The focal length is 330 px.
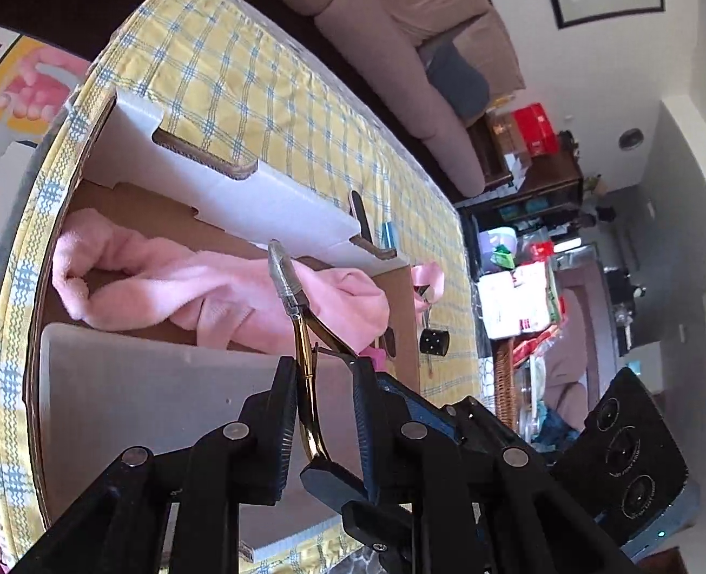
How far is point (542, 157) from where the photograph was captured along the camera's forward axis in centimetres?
225.4

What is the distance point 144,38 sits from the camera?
6.14 inches

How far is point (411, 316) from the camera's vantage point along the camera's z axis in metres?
0.272

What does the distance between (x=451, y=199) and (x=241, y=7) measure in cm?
152.9

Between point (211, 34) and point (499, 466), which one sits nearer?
point (499, 466)

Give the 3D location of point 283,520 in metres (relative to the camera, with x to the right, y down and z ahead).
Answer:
(-0.030, 0.110, 0.127)

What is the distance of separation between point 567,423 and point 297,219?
6.949 feet

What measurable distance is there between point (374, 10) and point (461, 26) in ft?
2.193

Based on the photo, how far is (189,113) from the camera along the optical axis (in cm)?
18.6

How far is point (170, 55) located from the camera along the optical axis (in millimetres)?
177

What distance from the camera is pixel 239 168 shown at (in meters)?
0.151

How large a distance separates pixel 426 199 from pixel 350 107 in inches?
9.54

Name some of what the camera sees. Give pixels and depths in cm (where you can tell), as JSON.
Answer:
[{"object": "open cardboard box", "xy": [198, 194], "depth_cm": 15.6}, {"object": "gold cuticle nipper", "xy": [298, 324]}]

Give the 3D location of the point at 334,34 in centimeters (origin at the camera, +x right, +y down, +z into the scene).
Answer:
(-3.6, -67.4, 70.7)

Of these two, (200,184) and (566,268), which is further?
(566,268)

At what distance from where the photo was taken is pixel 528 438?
77.9 centimetres

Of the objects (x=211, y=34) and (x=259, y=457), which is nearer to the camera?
(x=259, y=457)

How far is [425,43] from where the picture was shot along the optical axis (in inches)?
46.41
